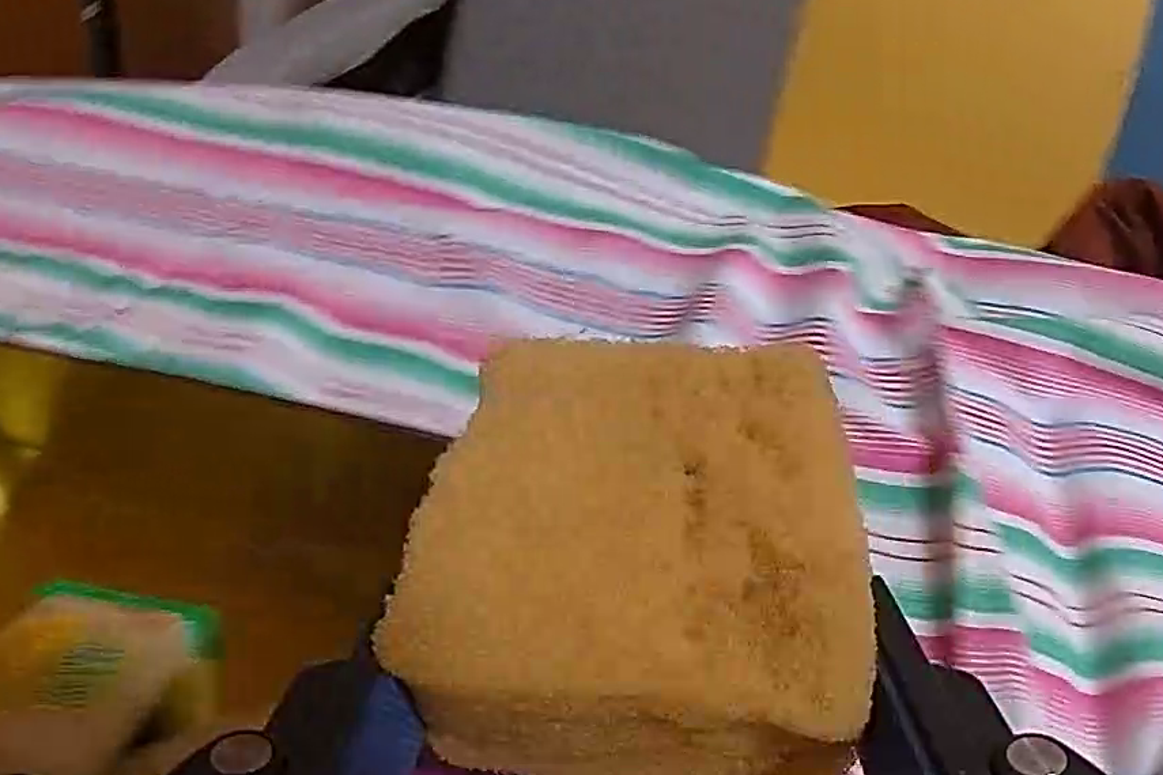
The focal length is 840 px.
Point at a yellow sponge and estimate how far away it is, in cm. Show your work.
Position in the image: (627, 607)
Opposite edges: (403, 568), (867, 579)
Span in pixels = sqrt((867 - 403)^2 + (579 - 568)^2) = 464 px
Physical span ≈ 6.0 cm
Depth = focal length * physical span / span in pixels = 840 * 6.0 / 464 = 10.9 cm
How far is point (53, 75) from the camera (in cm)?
81.6
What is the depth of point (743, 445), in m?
0.120
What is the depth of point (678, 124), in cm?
88.4
